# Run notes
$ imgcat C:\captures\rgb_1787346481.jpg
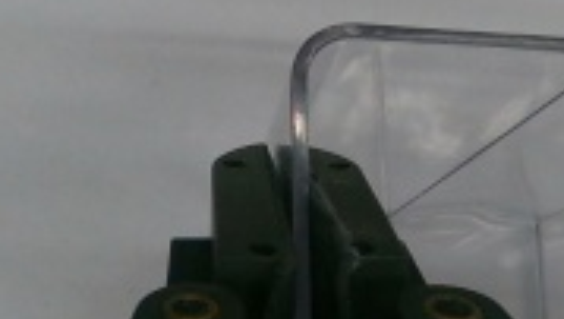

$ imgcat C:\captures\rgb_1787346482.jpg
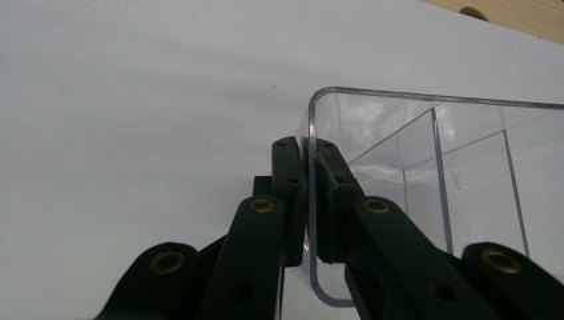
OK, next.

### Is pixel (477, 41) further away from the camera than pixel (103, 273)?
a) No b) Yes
b

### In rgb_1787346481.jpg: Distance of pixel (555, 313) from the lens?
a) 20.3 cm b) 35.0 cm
a

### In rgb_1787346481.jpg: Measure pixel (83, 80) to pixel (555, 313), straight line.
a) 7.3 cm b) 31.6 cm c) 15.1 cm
c

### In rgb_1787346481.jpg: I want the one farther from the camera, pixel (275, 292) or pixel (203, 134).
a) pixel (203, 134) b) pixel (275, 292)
a

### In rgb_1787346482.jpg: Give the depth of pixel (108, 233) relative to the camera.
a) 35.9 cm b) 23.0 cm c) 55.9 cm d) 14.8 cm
d

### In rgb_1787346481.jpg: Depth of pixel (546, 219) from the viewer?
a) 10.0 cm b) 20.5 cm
b

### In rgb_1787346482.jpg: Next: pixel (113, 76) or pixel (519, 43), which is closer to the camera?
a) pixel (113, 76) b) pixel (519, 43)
a

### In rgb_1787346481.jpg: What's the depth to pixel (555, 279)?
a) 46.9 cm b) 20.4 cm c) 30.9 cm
b

